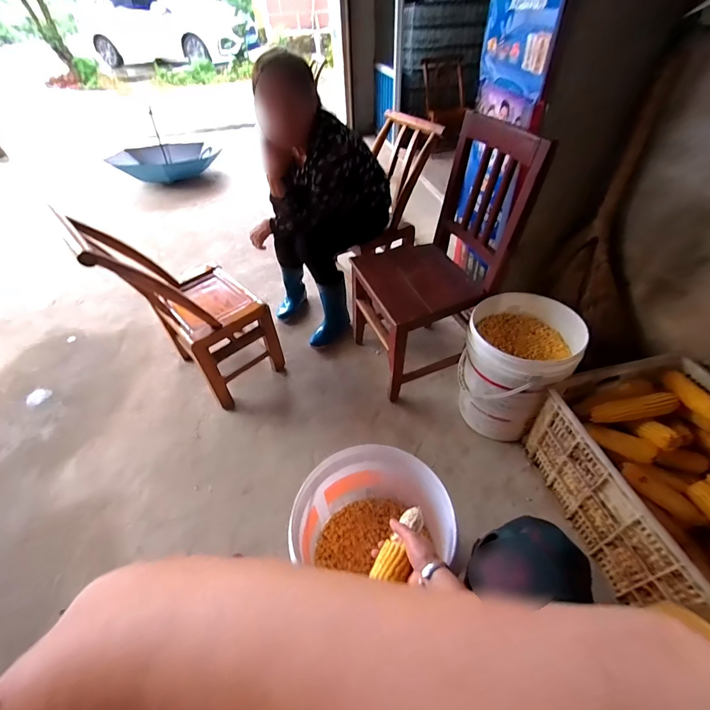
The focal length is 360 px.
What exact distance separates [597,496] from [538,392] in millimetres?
274

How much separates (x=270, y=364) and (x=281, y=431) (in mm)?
318

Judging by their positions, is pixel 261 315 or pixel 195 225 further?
pixel 195 225

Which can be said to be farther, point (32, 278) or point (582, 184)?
point (32, 278)

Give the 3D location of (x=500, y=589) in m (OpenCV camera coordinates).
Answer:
(0.205, 0.331, 0.502)

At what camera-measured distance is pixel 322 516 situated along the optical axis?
2.699 ft

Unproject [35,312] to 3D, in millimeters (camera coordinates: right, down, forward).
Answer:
(-1473, -195, 1640)

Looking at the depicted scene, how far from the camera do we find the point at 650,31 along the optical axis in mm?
844

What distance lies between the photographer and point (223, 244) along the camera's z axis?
2.165 metres

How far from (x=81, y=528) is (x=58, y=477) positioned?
20.0cm

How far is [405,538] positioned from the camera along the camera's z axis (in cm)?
58.1

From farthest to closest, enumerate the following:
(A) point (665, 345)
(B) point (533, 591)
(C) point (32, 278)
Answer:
(C) point (32, 278) → (A) point (665, 345) → (B) point (533, 591)

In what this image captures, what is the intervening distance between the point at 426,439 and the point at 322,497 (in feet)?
1.515

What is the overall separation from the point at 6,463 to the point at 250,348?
0.834 metres

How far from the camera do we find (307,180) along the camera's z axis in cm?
117.1

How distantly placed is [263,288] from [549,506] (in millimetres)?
1444

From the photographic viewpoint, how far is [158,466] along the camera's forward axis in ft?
3.725

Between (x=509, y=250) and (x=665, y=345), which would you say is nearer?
(x=509, y=250)

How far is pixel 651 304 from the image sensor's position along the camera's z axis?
1.097 m

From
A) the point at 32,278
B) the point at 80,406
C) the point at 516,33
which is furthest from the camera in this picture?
the point at 32,278

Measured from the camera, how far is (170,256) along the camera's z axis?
2.117 meters

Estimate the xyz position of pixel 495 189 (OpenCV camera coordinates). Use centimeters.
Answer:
(38.9, -45.9, 98.7)

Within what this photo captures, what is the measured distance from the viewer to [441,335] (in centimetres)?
150.2
